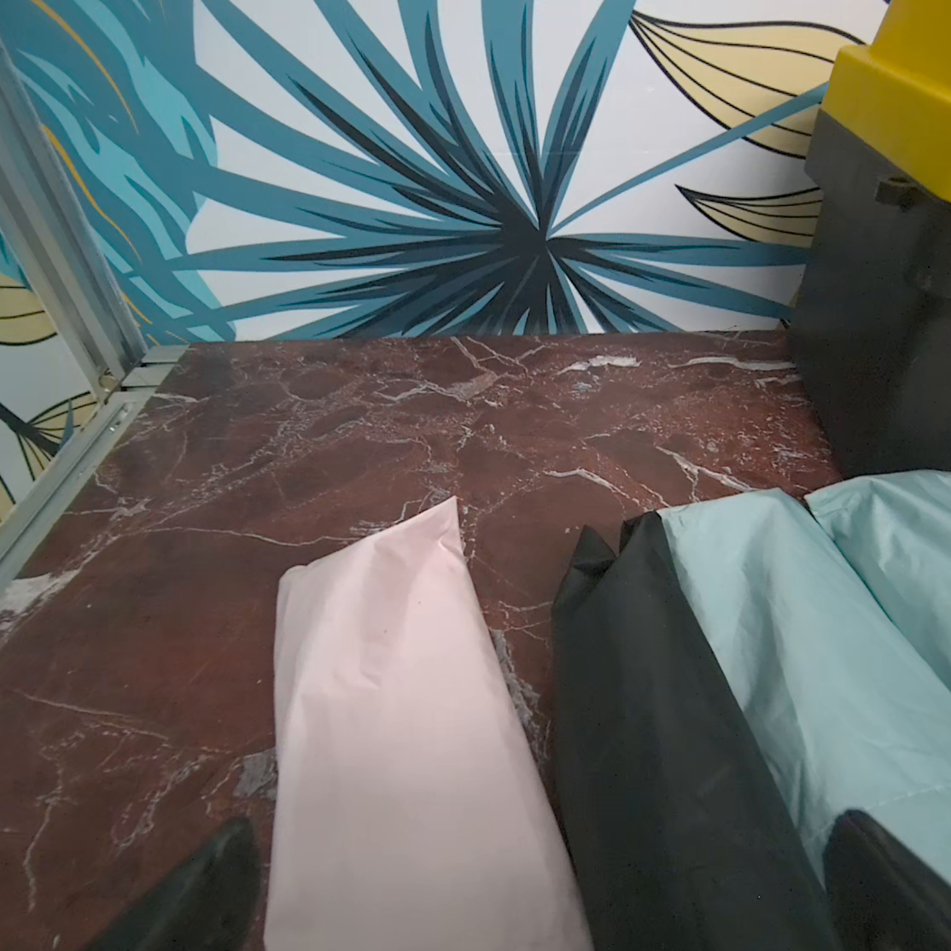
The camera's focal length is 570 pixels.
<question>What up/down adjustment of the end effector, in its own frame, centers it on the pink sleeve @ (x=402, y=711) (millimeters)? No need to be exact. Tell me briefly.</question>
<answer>You'd move 52 millimeters down.</answer>
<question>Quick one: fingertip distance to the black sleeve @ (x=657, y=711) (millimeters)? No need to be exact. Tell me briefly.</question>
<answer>Around 73 millimeters to the black sleeve @ (x=657, y=711).</answer>
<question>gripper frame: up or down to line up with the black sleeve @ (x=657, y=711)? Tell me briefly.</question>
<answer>You'd move down.</answer>
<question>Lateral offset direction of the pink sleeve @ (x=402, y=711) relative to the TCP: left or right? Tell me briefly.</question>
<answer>Going by the photo, left.</answer>
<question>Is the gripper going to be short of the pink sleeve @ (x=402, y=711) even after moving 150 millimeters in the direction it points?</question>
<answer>No</answer>
